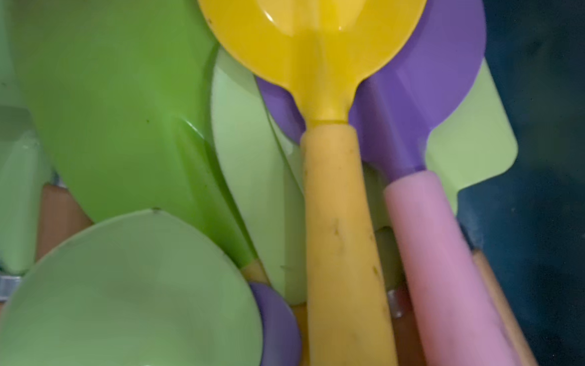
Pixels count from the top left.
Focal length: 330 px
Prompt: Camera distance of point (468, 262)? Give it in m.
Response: 0.089

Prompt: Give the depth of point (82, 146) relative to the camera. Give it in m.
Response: 0.110

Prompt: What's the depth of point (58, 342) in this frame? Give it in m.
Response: 0.101

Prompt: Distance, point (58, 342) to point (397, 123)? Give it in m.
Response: 0.116

